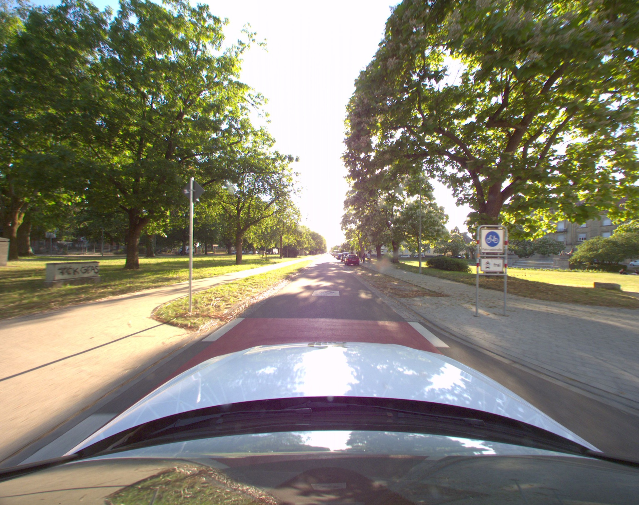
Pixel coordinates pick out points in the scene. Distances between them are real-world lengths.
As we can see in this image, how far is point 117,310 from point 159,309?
0.79 meters

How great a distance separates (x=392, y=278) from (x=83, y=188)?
1529 cm

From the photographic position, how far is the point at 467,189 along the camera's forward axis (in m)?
16.4

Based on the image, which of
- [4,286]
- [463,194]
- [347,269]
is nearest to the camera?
[4,286]

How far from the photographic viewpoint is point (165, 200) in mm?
12560

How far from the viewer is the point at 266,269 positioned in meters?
19.0

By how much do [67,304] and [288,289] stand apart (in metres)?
6.31

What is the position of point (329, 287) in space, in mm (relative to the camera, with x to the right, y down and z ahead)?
(259, 1574, 10369)

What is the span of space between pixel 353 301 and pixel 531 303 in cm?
527

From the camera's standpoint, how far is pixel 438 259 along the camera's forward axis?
2190 cm

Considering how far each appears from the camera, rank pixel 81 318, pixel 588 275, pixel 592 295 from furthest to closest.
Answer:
pixel 588 275 → pixel 592 295 → pixel 81 318

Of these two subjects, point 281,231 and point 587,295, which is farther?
point 281,231

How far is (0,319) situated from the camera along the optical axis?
174 inches

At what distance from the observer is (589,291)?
28.4 ft

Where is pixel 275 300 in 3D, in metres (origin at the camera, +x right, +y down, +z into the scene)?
(-1.51, 1.53, 7.42)

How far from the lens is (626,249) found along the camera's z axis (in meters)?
37.1

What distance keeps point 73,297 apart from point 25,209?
22638mm

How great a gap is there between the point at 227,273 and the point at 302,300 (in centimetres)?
873

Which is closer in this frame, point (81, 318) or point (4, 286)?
point (81, 318)

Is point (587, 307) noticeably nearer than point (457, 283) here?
Yes

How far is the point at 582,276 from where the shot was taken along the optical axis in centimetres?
2947

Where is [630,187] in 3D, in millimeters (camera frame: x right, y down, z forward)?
(12920, -2642, 10087)

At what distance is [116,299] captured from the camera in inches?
253
